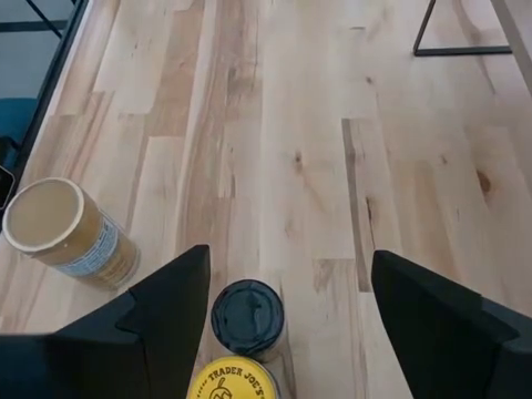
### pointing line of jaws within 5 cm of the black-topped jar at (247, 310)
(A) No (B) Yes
(A) No

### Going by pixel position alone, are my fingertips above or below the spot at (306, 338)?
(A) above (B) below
(A) above

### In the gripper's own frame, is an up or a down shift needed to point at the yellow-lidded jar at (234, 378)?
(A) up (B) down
(B) down

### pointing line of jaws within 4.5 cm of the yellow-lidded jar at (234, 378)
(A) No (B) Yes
(A) No

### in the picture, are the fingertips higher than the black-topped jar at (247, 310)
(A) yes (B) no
(A) yes

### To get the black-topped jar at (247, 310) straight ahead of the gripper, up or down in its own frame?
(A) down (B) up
(A) down

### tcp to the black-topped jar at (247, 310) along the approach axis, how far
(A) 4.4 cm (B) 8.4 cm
(B) 8.4 cm

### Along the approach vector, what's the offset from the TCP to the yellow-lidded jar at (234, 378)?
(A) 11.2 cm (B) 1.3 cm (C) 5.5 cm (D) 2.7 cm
(C) 5.5 cm

